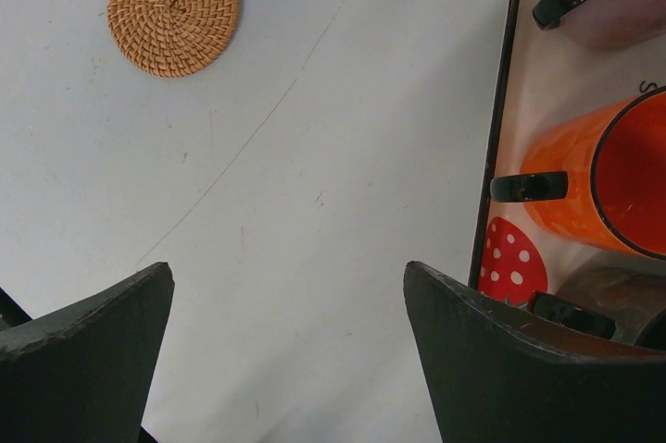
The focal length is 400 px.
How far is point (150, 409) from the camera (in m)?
0.319
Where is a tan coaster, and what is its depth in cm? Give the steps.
Position in the image: (171, 32)
Edge pixels: (114, 38), (230, 38)
Apparent size = 230 - 114 = 116 px
Actual size ≈ 9.0 cm
Depth = focal length × actual size / apparent size = 400 × 9.0 / 116 = 31.0 cm
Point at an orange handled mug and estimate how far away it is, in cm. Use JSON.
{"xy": [586, 184], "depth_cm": 19.6}
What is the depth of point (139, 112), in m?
0.304
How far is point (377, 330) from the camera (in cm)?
29.7
